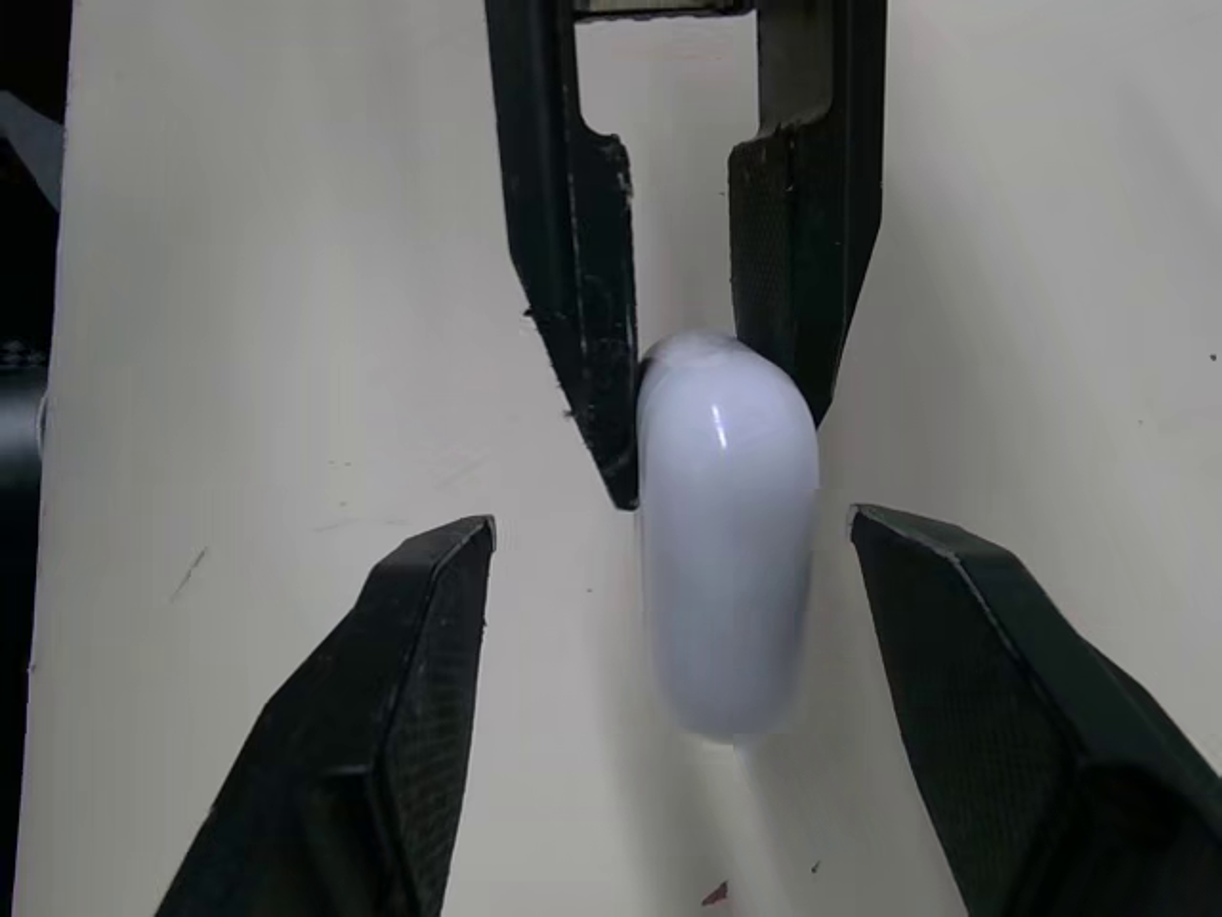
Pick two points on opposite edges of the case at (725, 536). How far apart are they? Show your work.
Actual size ≈ 2.1 cm
Endpoints: (640, 536), (814, 536)
Size in pixels = 814 - 640 = 174 px
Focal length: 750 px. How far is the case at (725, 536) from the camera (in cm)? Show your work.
Depth = focal length × actual size / size in pixels = 750 × 2.1 / 174 = 9.1 cm
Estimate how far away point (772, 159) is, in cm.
9.4
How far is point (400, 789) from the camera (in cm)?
6.3
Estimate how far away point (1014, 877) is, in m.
0.07
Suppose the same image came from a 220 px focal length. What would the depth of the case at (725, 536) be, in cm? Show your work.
Depth = focal length × actual size / size in pixels = 220 × 2.1 / 174 = 2.7 cm
